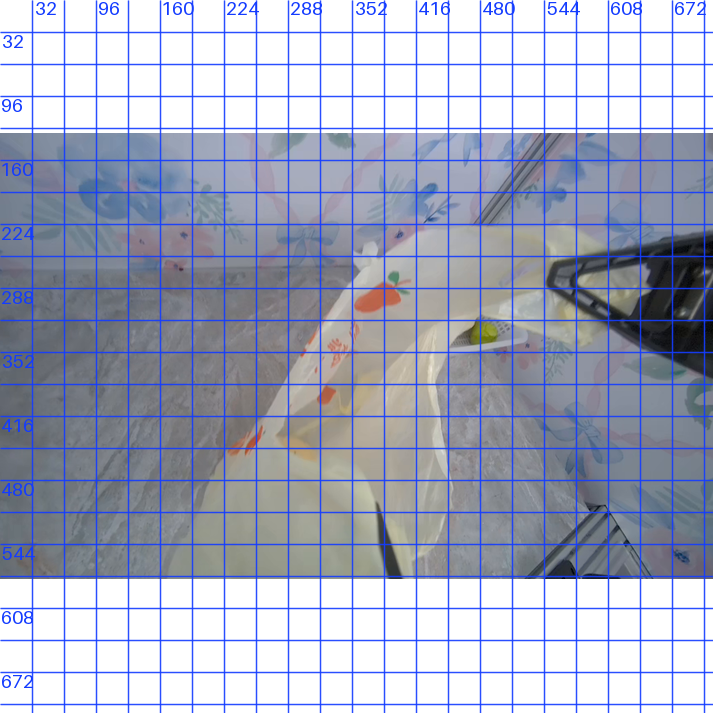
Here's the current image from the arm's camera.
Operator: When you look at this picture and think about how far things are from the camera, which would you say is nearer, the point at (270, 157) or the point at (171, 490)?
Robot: the point at (171, 490)
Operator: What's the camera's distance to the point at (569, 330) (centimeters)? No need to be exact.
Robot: 19cm
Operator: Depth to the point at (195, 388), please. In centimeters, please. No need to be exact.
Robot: 46cm
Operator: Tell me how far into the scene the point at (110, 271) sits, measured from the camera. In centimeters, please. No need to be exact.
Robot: 50cm
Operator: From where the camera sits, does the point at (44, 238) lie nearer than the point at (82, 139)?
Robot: no
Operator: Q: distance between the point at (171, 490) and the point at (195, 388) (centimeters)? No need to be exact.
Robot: 14cm
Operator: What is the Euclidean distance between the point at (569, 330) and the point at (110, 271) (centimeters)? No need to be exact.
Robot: 66cm
